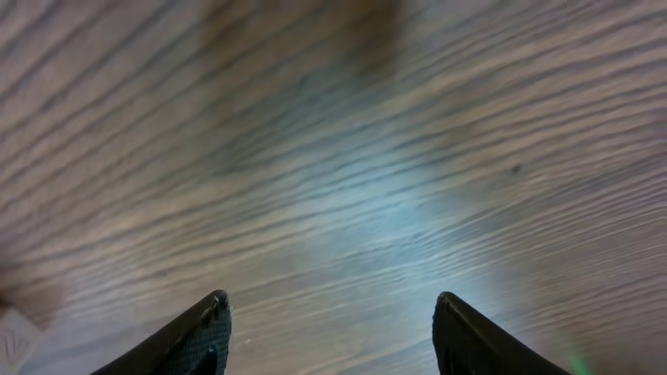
Prompt: Which direction and how far sideways to align the fingertips with the cream wooden cube @ (19,332)? Use a full sentence.
Response: The left/right gap between the gripper fingers and the cream wooden cube @ (19,332) measures 0.193 m left.

Prompt: vertical gripper-frame offset to the cream wooden cube @ (19,332)? Use a full sentence.
Response: The up/down offset of the cream wooden cube @ (19,332) from the tool axis, in the gripper frame, is 0.098 m down.

Prompt: what's the forward distance to the cream wooden cube @ (19,332) from the fingertips along the tool axis
Use a full sentence.
Response: The along-axis distance from the fingertips to the cream wooden cube @ (19,332) works out to 0.078 m.

